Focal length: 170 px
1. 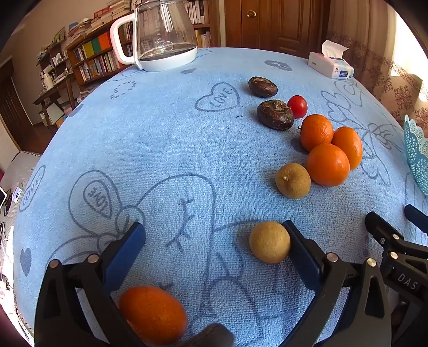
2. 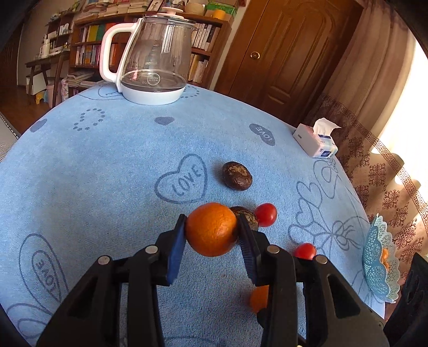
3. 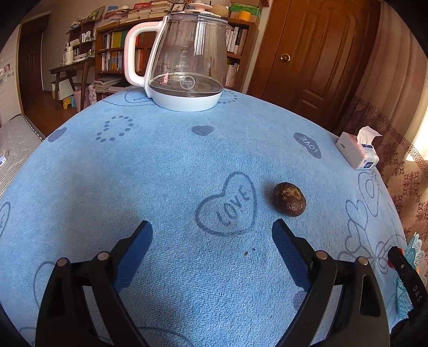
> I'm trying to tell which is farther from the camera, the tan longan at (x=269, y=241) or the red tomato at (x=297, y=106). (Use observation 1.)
red tomato
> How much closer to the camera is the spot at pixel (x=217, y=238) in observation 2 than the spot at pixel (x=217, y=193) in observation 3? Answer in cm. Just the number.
7.0
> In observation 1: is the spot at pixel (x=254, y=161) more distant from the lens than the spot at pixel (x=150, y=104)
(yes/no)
No.
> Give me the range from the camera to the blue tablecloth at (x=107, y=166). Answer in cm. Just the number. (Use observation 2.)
16.4
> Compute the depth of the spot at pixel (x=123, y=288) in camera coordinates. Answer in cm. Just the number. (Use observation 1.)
8.1
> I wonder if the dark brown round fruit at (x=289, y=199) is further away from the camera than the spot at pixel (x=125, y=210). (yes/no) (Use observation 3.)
Yes.
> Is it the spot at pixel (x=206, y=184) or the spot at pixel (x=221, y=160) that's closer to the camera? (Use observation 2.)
spot at pixel (x=206, y=184)
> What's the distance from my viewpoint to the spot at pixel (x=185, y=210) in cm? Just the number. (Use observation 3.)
14.7
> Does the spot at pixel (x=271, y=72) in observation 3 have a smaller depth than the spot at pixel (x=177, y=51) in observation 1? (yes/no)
No.
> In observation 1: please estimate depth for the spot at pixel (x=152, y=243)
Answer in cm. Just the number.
10.2
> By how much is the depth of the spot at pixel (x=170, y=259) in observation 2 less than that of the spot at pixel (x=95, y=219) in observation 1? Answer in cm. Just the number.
3.8
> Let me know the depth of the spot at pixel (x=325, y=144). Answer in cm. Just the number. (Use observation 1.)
11.1
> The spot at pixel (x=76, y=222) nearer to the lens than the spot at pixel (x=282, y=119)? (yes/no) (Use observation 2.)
Yes.
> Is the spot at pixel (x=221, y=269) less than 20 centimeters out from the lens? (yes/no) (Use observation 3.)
Yes.
